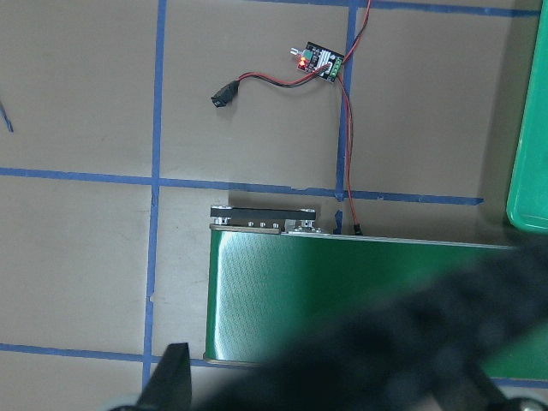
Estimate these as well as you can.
| closer one (the spot at (x=503, y=330), the spot at (x=92, y=231)) | the spot at (x=503, y=330) |
| extra depth of the spot at (x=110, y=340) over the spot at (x=347, y=322) | 13.3 inches |
| measured distance the spot at (x=347, y=322) to the spot at (x=110, y=340) | 17.4 inches |
| the spot at (x=287, y=43) range from camera | 19.7 inches |
| distance from the spot at (x=287, y=43) to the spot at (x=336, y=247) | 10.4 inches |
| lens-to-spot at (x=527, y=350) distance | 17.6 inches |
| the spot at (x=336, y=247) depth from viewpoint | 17.4 inches |
| the spot at (x=503, y=330) ↔ the spot at (x=92, y=231) distance | 18.9 inches |
